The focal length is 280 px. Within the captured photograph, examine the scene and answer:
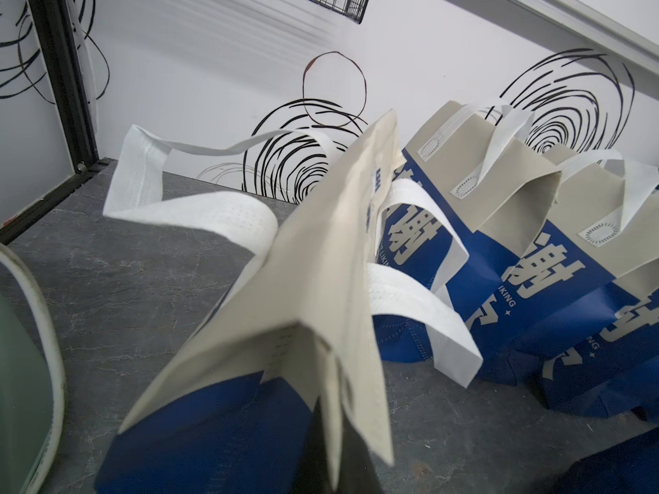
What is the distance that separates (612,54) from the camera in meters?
0.498

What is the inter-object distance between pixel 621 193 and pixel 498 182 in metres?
0.189

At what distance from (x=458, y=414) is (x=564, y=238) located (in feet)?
0.772

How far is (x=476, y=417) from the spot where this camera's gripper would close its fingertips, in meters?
0.340

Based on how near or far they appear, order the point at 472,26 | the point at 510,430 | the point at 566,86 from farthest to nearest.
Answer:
the point at 566,86, the point at 472,26, the point at 510,430

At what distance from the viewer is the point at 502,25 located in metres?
0.462

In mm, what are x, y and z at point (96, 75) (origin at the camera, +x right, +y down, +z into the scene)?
(-385, -265, 462)

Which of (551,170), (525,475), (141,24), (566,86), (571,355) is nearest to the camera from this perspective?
(551,170)

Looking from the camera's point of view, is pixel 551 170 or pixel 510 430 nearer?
pixel 551 170

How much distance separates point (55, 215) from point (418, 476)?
1.739 feet

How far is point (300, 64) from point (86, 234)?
40.4 centimetres

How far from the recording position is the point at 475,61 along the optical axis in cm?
49.3

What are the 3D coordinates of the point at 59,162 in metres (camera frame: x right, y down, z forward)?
(-0.453, -0.133, 0.467)

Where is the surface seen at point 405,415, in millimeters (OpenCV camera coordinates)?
(88, 181, 314)

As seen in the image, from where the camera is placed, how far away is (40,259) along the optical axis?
32.0cm

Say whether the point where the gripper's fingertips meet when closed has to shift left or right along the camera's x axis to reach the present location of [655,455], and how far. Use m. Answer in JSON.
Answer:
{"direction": "right", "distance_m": 0.273}

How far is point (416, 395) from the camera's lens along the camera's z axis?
0.339 metres

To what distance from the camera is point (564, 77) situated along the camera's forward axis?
1.692ft

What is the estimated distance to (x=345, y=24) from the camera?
1.478 ft

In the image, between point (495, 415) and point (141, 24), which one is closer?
point (495, 415)

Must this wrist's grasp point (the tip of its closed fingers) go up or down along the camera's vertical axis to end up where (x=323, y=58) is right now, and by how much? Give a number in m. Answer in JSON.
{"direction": "up", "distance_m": 0.355}

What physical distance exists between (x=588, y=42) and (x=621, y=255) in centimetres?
42.9

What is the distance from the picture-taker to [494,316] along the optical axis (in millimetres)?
351

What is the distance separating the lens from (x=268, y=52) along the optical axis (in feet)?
1.529

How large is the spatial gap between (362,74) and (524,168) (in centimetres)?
36.0

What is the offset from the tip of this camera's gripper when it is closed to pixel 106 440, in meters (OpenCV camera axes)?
(-0.182, 0.096, 0.129)

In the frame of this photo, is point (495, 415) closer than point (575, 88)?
Yes
